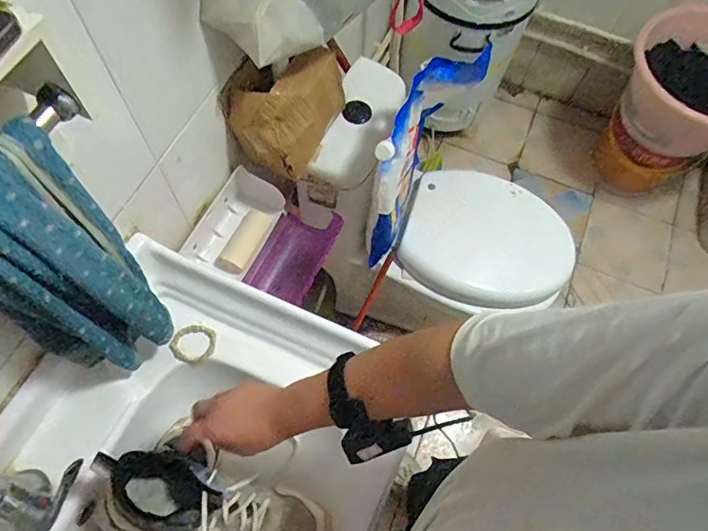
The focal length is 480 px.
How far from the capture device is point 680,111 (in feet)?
3.810

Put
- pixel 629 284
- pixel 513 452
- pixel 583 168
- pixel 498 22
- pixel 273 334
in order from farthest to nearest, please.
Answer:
pixel 583 168
pixel 629 284
pixel 498 22
pixel 273 334
pixel 513 452

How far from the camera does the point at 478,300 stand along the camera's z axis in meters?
1.092

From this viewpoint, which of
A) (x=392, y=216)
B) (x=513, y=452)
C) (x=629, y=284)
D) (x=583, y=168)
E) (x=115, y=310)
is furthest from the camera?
(x=583, y=168)

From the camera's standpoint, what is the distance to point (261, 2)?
2.165 feet

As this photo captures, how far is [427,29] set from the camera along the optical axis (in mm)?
1321

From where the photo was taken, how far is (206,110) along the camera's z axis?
748 millimetres

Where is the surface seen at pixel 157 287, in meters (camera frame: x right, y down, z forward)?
(-0.289, 0.032, 0.712)

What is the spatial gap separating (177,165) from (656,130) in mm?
1292

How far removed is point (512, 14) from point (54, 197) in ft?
3.868

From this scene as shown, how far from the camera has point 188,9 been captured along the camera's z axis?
2.050 feet

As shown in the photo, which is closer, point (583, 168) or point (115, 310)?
point (115, 310)

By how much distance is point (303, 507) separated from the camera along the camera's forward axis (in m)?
0.581

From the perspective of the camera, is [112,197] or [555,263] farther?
[555,263]

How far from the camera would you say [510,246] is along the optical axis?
128.3 cm

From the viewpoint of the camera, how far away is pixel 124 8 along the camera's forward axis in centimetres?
54.1

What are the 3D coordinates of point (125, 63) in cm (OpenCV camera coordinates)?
(-26.3, -23.2, 55.7)

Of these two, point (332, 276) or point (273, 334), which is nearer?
point (273, 334)

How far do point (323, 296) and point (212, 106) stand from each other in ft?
2.182

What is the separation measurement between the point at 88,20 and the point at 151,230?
1.040ft

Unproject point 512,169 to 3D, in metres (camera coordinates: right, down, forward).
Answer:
(0.589, -0.356, 1.799)

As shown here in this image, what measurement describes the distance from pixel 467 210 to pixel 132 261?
0.917 meters
